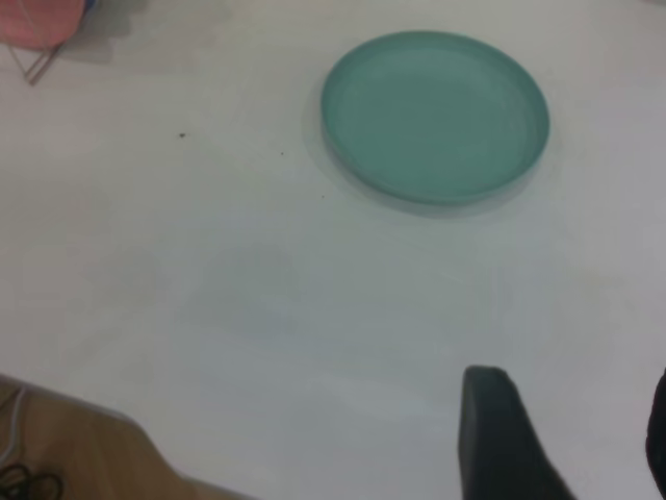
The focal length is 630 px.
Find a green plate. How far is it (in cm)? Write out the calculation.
Position in the image: (433, 115)
Opposite edges: (323, 117), (547, 117)
Apparent span = 547 - 323 = 224 px
Real span: about 20.0 cm
Depth = focal length * real span / apparent span = 630 * 20.0 / 224 = 56.2 cm
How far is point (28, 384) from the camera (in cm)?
44.7
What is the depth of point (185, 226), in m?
0.514
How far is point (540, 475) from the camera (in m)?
0.088
